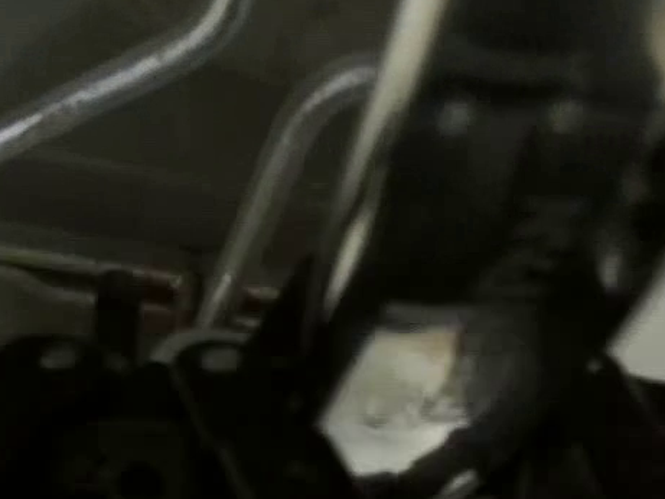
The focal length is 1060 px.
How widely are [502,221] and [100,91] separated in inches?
4.88

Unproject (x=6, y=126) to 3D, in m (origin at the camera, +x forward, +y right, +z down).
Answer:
(0.225, -0.072, -0.027)

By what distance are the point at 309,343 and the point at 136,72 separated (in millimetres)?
108

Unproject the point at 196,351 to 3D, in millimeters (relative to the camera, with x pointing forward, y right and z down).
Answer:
(126, -16, 12)

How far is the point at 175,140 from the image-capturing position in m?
0.236

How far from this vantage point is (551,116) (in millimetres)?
118

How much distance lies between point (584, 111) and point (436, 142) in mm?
16

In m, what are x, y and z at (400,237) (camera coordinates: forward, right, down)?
(0.123, 0.007, -0.001)

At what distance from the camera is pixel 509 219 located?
123mm

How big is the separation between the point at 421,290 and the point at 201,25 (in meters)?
0.107

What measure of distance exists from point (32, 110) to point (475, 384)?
13.4cm

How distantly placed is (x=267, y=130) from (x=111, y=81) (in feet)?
0.124

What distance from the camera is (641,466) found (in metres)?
0.107

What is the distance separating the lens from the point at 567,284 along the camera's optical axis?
128 mm

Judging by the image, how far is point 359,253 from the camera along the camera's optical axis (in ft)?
0.412

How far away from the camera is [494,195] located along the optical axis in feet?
0.399

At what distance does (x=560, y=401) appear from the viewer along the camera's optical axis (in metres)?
0.130

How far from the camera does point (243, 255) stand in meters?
0.256
